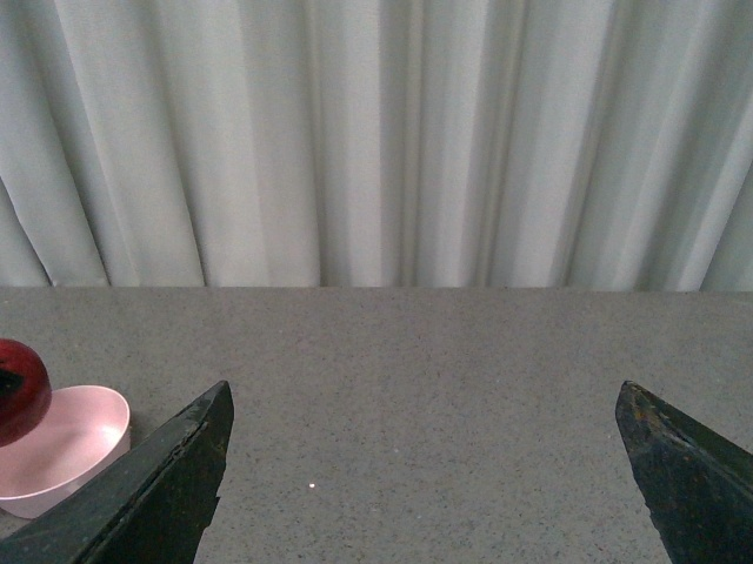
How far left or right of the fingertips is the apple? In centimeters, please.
Left 27.2 cm
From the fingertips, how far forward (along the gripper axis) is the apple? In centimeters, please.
Approx. 18.1 cm
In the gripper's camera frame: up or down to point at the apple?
Down
